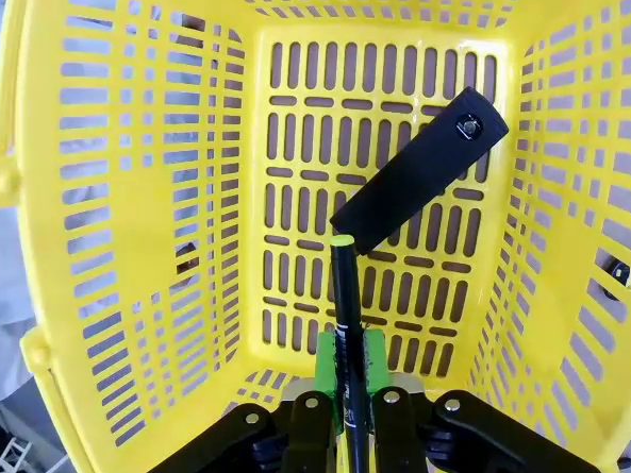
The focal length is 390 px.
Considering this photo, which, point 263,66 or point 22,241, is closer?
point 22,241

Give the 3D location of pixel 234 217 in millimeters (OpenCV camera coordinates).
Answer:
(-61, -14, 286)

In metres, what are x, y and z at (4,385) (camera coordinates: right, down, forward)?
(-0.375, 0.178, 0.329)

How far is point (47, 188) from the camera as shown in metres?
0.141

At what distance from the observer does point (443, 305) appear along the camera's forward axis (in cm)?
27.6

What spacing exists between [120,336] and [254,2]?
22.1 cm

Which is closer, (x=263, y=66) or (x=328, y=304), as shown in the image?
(x=263, y=66)

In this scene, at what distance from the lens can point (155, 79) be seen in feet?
0.617

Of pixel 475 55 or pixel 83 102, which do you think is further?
pixel 475 55

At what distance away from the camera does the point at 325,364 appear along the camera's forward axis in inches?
5.03

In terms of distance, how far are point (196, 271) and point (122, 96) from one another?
0.416 feet

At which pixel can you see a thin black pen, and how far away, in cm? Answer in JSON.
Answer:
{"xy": [347, 333], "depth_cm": 13.8}

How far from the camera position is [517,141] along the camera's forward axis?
0.221m

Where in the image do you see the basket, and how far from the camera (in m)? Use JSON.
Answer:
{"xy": [144, 248], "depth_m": 0.205}

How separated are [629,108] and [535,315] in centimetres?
11.2

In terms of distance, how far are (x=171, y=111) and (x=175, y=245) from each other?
0.082 meters

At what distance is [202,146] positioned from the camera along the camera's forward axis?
237mm

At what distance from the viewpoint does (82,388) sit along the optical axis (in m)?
0.171

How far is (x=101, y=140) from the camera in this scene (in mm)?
165
